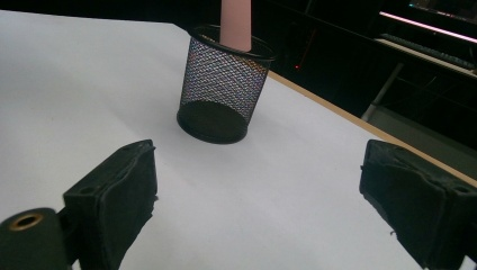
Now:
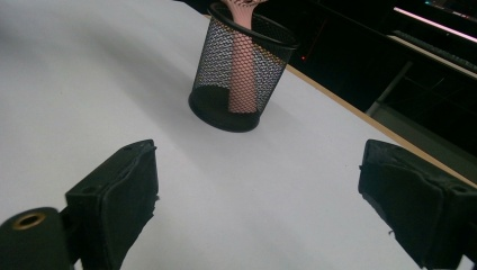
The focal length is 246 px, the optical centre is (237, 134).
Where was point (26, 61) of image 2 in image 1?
[17, 91]
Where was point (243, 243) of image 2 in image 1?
[232, 253]
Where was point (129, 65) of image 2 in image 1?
[119, 87]
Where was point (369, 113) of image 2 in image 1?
[366, 115]
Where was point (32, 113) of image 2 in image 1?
[22, 140]
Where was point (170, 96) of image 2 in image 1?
[159, 114]
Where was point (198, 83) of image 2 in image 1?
[185, 99]
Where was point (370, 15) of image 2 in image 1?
[357, 21]
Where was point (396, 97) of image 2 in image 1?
[391, 98]
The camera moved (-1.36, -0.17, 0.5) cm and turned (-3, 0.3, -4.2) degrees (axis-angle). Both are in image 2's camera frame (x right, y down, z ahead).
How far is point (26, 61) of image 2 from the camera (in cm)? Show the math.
Match in image 1: (17, 91)
Lens distortion: small
With the camera's turn undone = (17, 91) rotated by (3, -0.3, 4.2) degrees = (16, 61)
Shift in x = 16 − 26 = -10 px
Pixels from centre = 16 − 237 = -221 px
Depth = (focal length × move right − pixels from centre × move ahead) / shift = (246 × (-1.36) − (-221) × 0.5) / (-10) = (-334.56 − (-110.5)) / (-10) = -224.06 / (-10) = 22.4 cm
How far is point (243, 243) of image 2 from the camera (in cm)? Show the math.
Match in image 1: (232, 253)
Lens distortion: small
With the camera's turn undone = (232, 253) rotated by (3, -0.3, 4.2) degrees = (223, 237)
Shift in x = 223 − 243 = -20 px
Pixels from centre = 223 − 237 = -14 px
Depth = (focal length × move right − pixels from centre × move ahead) / shift = (246 × (-1.36) − (-14) × 0.5) / (-20) = (-334.56 − (-7)) / (-20) = -327.56 / (-20) = 16.4 cm
